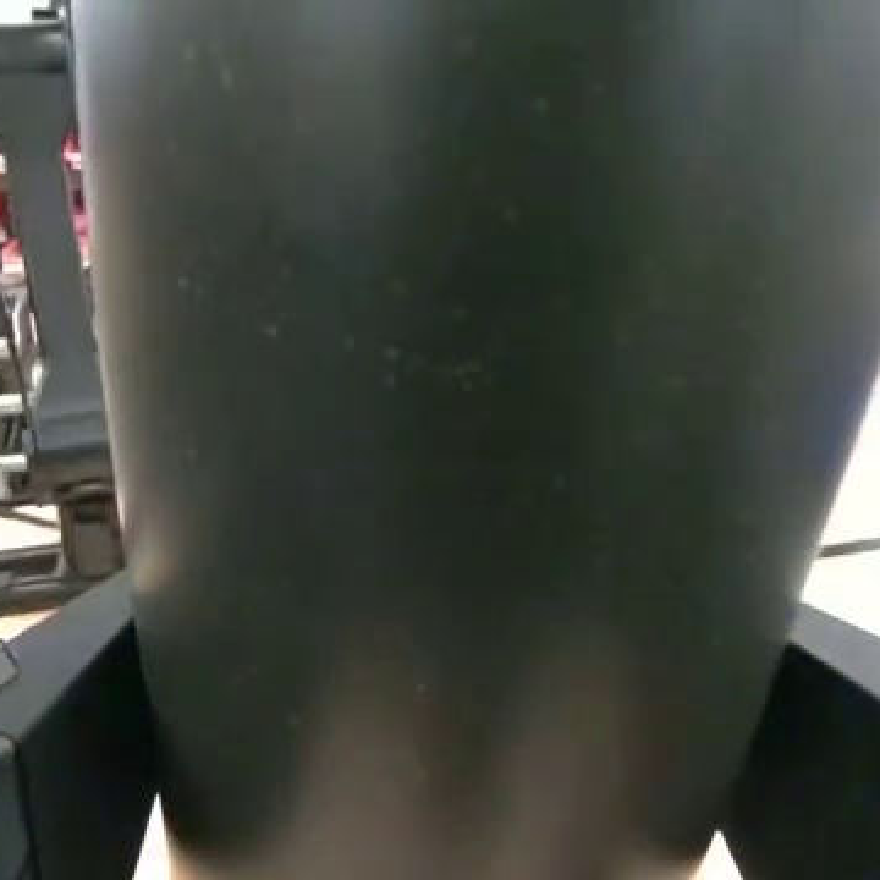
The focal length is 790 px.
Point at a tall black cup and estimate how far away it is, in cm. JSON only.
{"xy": [507, 231], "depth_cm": 4.6}
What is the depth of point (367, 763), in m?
0.063
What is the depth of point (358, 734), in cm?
6.2
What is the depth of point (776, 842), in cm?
7.6
